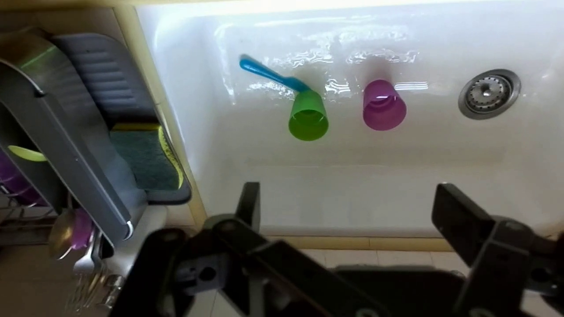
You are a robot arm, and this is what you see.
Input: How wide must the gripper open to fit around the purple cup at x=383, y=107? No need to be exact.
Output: I'd estimate 73 mm.
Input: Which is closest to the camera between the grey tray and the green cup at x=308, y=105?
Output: The grey tray is nearer the lens.
